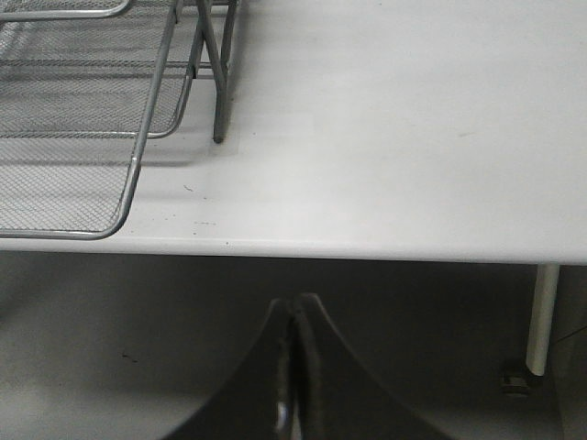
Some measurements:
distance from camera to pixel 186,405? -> 100.3 cm
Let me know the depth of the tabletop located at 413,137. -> 44.3 cm
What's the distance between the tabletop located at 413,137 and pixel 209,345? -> 78.0 cm
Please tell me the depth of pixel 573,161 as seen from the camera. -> 41.8 cm
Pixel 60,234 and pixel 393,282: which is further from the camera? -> Pixel 393,282
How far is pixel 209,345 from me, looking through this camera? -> 104.9 cm
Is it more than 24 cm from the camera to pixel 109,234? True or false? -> True
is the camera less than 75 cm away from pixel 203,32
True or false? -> True
